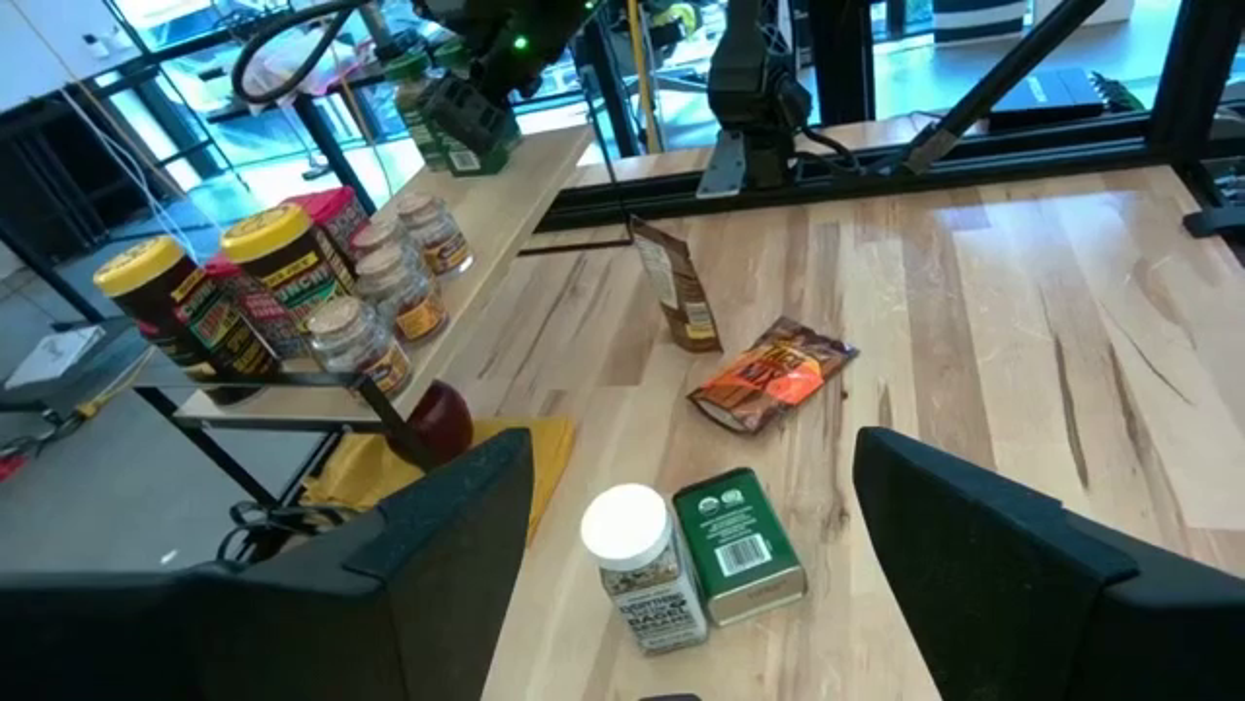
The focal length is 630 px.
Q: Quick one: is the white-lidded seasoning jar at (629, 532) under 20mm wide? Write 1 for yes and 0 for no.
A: 0
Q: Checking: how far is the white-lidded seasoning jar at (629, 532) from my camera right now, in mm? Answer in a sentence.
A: It's about 314mm away.
